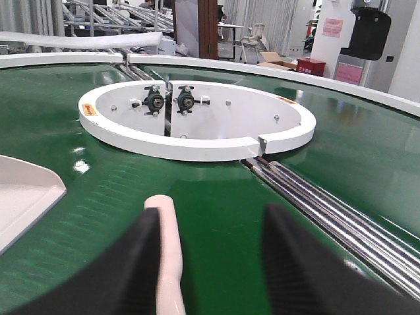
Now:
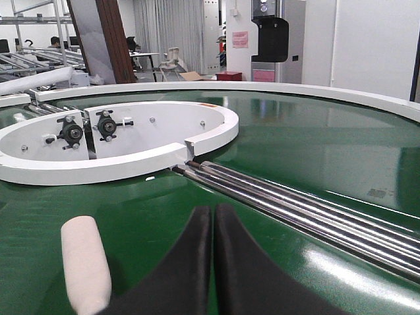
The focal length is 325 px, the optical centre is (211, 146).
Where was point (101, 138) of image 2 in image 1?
[178, 111]
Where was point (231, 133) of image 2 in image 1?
[306, 137]
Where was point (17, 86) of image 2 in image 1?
[112, 43]
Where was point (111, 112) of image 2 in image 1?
[192, 88]
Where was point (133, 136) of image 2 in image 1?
[207, 115]
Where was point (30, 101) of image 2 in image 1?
[121, 60]
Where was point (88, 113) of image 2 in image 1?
[172, 85]
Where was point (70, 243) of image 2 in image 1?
hidden
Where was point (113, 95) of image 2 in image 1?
[195, 68]
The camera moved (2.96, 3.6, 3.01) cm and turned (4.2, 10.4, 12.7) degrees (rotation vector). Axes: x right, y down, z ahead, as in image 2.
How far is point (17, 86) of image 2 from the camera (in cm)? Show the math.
Match in image 1: (112, 43)
Lens distortion: small
With the camera's turn undone = (112, 43) rotated by (-4.2, -10.4, -12.7) degrees = (26, 94)
Shift in x = 26 − 17 = 9 px, too small to triangulate
Estimated depth ≈ 177.0 cm
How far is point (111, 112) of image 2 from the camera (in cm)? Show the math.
Match in image 1: (192, 88)
Lens distortion: small
With the camera's turn undone = (192, 88) rotated by (-4.2, -10.4, -12.7) degrees = (122, 123)
Shift in x = 122 − 111 = 11 px
Pixels from centre = 122 − 211 = -89 px
Depth = (focal length × move right − pixels from centre × move ahead) / shift = (325 × 2.96 − (-89) × 3.01) / 11 = (962 − (-267.89)) / 11 = 1229.89 / 11 = 111.8 cm
